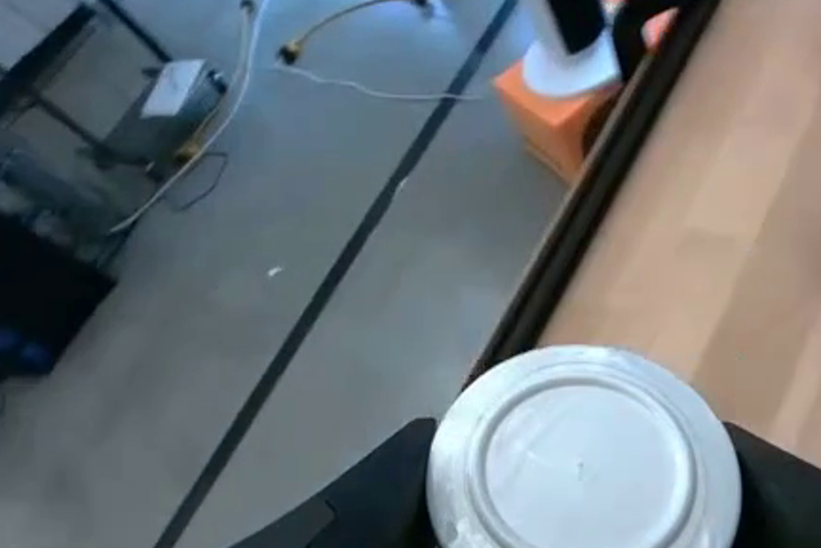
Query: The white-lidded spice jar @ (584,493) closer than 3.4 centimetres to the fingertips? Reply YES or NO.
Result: YES
